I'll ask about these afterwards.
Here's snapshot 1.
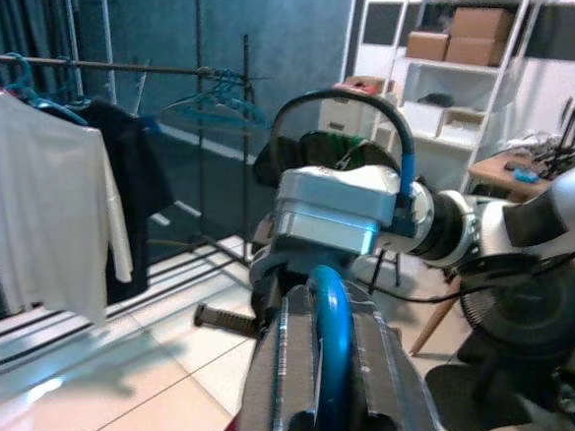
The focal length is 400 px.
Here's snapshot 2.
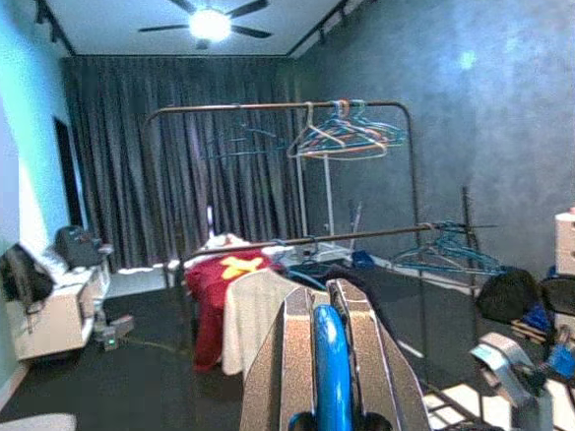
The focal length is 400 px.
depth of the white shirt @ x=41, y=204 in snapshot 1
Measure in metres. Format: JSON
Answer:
{"result_m": 1.056}
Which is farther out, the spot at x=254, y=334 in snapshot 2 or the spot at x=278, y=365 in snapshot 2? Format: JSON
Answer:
{"result": "spot at x=254, y=334 in snapshot 2"}
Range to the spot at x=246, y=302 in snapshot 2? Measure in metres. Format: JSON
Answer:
{"result_m": 1.229}
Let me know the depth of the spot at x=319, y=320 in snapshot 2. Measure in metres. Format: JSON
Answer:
{"result_m": 0.086}
